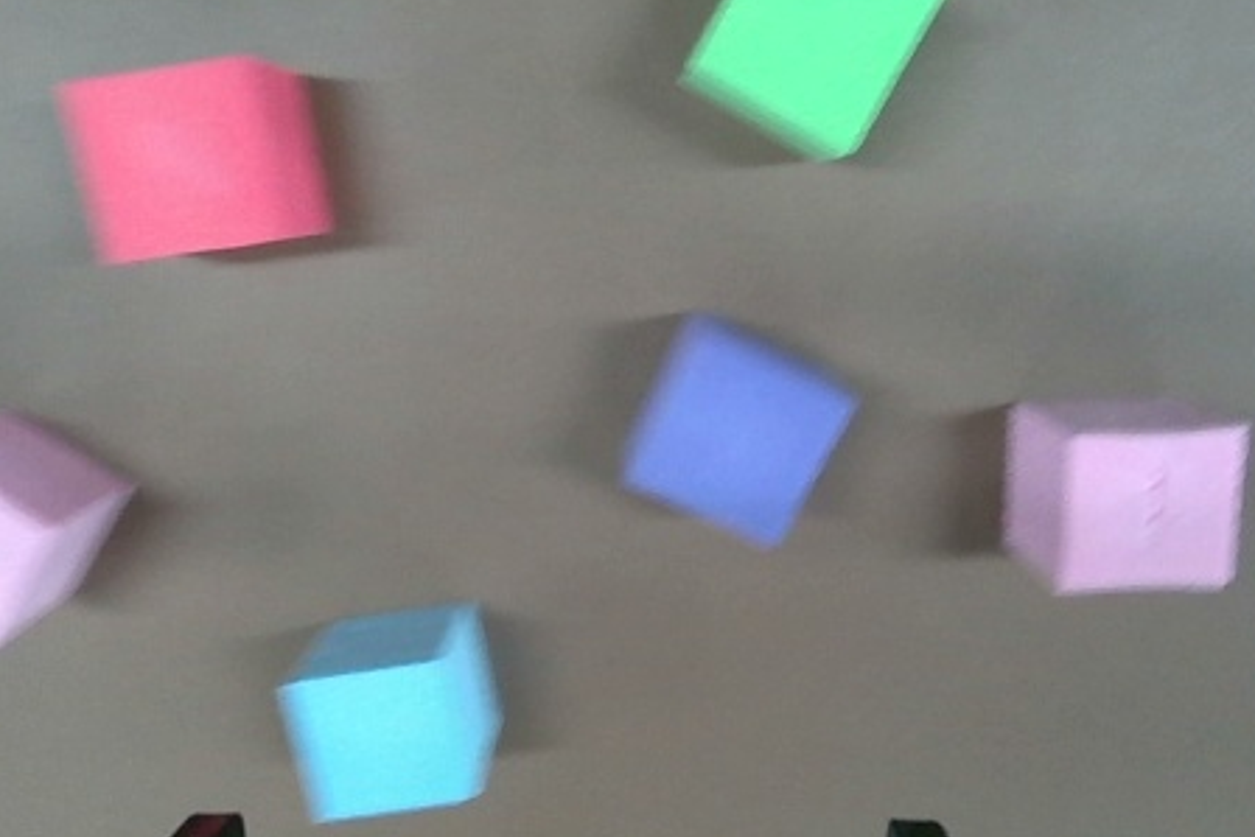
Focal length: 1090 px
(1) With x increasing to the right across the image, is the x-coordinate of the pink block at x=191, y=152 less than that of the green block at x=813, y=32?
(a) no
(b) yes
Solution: b
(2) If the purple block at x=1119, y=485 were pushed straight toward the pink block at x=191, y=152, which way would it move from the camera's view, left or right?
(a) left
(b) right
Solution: a
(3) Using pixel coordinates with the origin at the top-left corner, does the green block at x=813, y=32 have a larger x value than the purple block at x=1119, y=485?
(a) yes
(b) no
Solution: b
